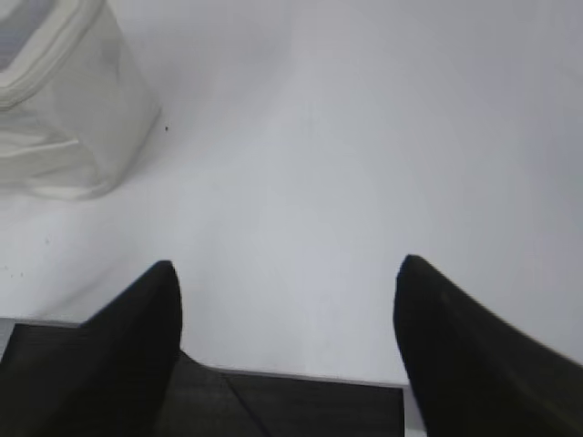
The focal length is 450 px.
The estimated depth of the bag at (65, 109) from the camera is 12.9 inches.
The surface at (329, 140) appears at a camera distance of 16.7 inches.
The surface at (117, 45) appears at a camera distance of 14.7 inches.
